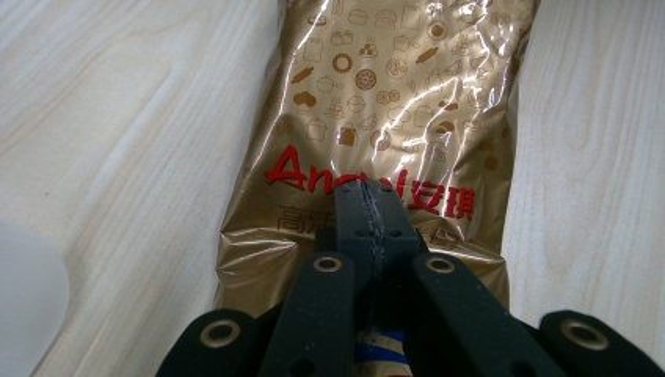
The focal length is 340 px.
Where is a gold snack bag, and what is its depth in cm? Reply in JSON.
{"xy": [386, 106], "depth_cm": 9.7}
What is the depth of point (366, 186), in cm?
9.3
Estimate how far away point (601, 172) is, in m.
0.13
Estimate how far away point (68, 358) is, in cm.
10.0
